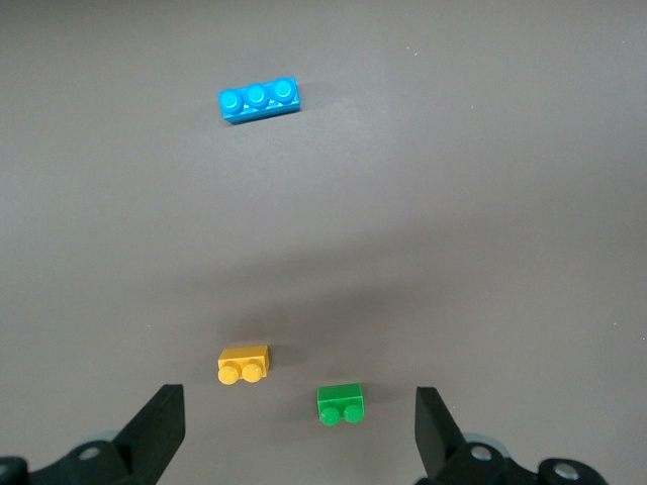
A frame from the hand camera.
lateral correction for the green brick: right
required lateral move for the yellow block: left
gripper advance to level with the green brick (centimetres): 36.3
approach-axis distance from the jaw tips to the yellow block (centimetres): 34.6
